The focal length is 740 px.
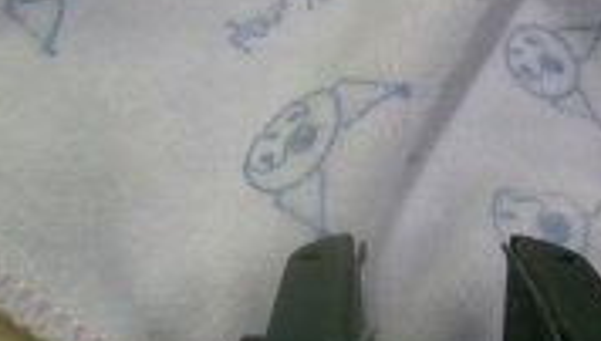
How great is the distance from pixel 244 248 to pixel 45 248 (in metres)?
0.029

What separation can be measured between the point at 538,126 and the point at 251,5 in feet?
0.230

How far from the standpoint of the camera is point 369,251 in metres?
0.127

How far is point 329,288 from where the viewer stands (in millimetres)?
89

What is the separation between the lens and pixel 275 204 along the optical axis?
123mm

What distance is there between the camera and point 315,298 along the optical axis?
0.086 m

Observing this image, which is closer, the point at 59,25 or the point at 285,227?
the point at 285,227

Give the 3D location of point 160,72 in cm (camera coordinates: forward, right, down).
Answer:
(14.8, -2.7, -1.8)

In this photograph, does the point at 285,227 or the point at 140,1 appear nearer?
the point at 285,227

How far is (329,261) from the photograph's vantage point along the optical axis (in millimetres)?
96

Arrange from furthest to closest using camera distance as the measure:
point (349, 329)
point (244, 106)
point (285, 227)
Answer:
point (244, 106)
point (285, 227)
point (349, 329)

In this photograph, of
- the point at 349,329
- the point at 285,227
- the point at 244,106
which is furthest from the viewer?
the point at 244,106

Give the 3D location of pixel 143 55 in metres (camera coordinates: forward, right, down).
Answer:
(0.150, -0.030, -0.022)

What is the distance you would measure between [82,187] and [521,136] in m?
0.094

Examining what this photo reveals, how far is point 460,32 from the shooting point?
0.532 feet

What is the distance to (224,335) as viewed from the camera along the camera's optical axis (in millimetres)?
106

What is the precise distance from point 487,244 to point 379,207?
0.023m

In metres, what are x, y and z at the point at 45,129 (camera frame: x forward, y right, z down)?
(0.128, -0.042, -0.006)

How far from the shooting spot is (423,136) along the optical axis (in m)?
0.152

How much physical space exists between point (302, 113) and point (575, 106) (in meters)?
0.071

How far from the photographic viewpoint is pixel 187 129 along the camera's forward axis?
0.453ft

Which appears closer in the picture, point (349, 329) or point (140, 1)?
point (349, 329)

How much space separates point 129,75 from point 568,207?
0.305 ft
